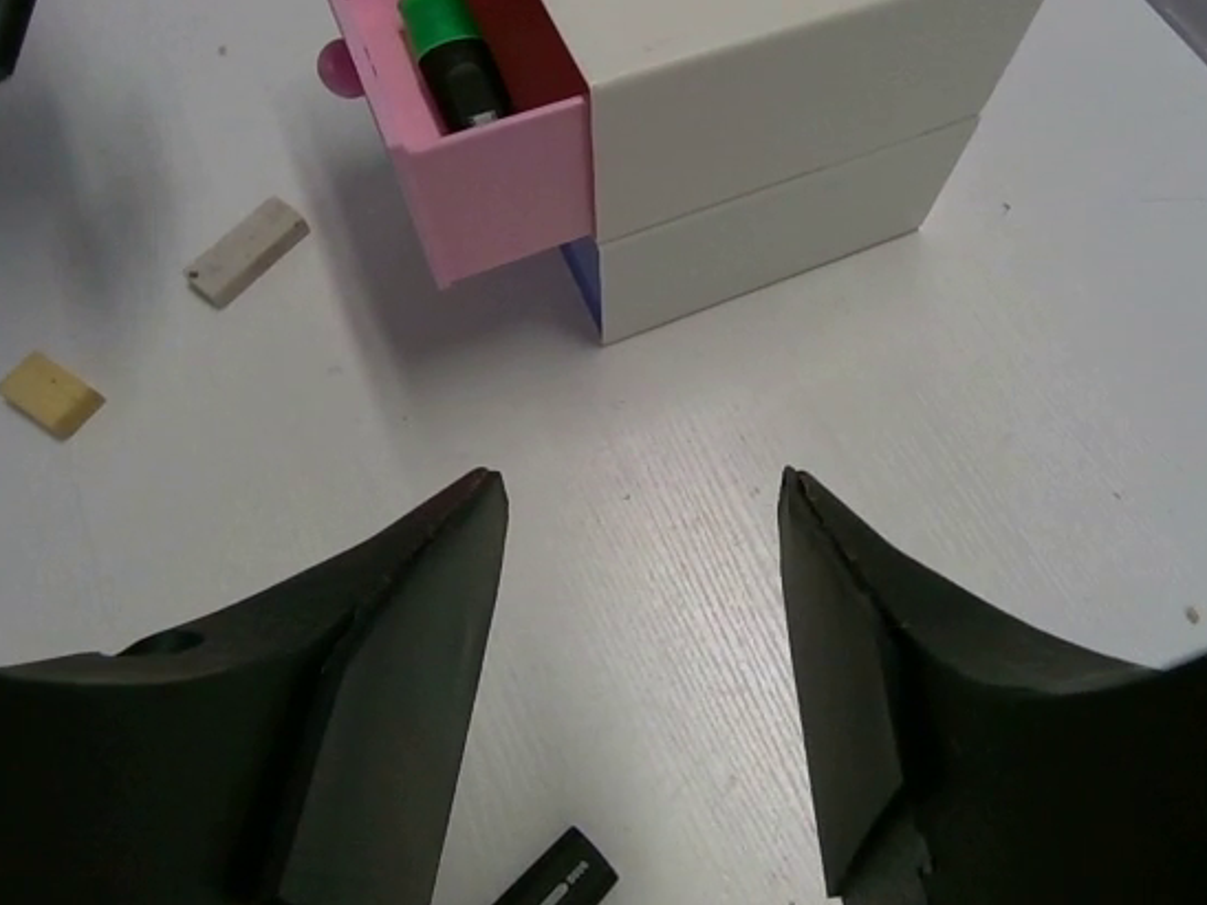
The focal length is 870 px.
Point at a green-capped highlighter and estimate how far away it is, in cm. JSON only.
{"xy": [448, 47], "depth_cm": 31.8}
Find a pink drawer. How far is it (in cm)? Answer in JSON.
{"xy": [496, 194], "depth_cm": 26.5}
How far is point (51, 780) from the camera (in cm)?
4.6
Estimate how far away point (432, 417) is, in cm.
36.8
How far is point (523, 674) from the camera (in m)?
0.327
